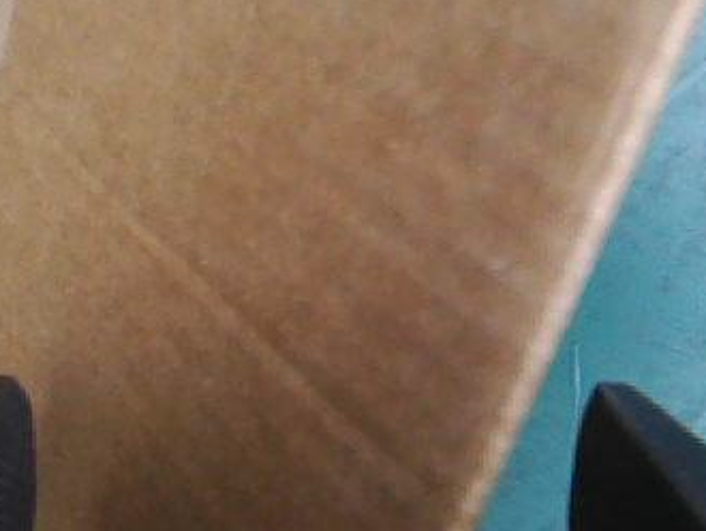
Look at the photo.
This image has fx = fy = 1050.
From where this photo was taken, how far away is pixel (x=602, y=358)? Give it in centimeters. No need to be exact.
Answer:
The camera is 20 cm from pixel (x=602, y=358).
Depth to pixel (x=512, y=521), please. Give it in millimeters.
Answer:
Roughly 209 mm.
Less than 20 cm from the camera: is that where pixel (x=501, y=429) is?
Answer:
Yep
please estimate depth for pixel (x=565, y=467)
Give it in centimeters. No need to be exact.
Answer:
Approximately 21 cm.
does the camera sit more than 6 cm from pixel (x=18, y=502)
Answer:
Yep
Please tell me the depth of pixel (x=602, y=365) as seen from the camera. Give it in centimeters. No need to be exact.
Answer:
Roughly 20 cm.
